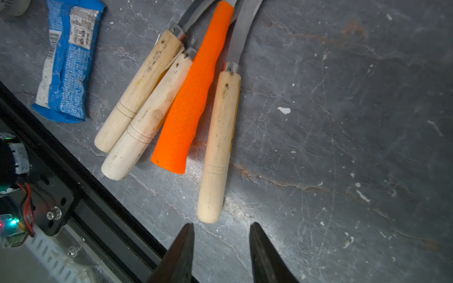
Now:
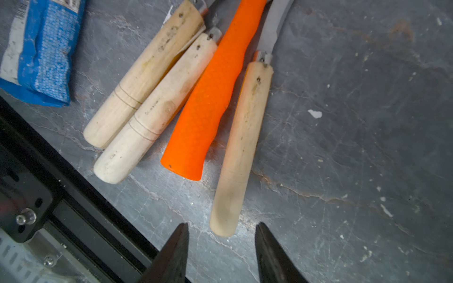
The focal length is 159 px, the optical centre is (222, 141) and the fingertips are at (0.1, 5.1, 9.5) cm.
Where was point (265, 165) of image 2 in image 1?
[244, 160]
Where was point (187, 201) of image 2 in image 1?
[180, 195]
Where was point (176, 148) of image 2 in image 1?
[162, 147]
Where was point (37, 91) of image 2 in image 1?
[62, 112]
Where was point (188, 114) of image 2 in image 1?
[170, 118]
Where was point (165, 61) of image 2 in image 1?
[153, 78]
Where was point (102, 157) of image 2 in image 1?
[107, 158]
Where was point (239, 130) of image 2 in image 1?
[214, 129]
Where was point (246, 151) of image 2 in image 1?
[221, 146]
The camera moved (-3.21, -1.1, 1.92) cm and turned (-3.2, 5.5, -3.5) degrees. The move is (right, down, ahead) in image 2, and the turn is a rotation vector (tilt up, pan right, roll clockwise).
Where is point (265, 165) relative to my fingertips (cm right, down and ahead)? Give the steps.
In image 1: (244, 160)
Lens distortion: small
With the camera's turn undone = (244, 160) rotated by (3.2, -5.5, 3.5) degrees = (228, 152)
Parallax in x = 228 − 265 = -37 px
Pixels from centre = 228 − 222 = 6 px
Depth = (focal length × move right − pixels from centre × move ahead) ÷ parallax = (159 × (-3.21) − 6 × 1.92) ÷ (-37) = (-510.39 − 11.52) ÷ (-37) = -521.91 ÷ (-37) = 14.1 cm
Right of the camera = (x − centre x) × depth ÷ focal length = (265 − 222) × 14.1 ÷ 159 = 3.8 cm
Down from the camera = (y − centre y) × depth ÷ focal length = (165 − 141) × 14.1 ÷ 159 = 2.1 cm
Offset = (right, down, depth) − fingertips = (3.8, 2.1, 14.1) − (0.1, 5.1, 9.5) = (3.7, -3.0, 4.6) cm
Between the fingers? no
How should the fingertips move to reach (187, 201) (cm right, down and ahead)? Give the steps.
In image 1: (180, 195)
Lens distortion: small
With the camera's turn undone = (180, 195) rotated by (3.2, -5.5, 3.5) degrees = (161, 184)
Parallax in x = 161 − 187 = -26 px
Pixels from centre = 161 − 222 = -61 px
Depth = (focal length × move right − pixels from centre × move ahead) ÷ parallax = (159 × (-3.21) − (-61) × 1.92) ÷ (-26) = (-510.39 − (-117.12)) ÷ (-26) = -393.27 ÷ (-26) = 15.1 cm
Right of the camera ≈ -3.3 cm
Down from the camera ≈ 5.3 cm
Offset = (right, down, depth) − fingertips = (-3.3, 5.3, 15.1) − (0.1, 5.1, 9.5) = (-3.4, 0.2, 5.6) cm
Between the fingers? no
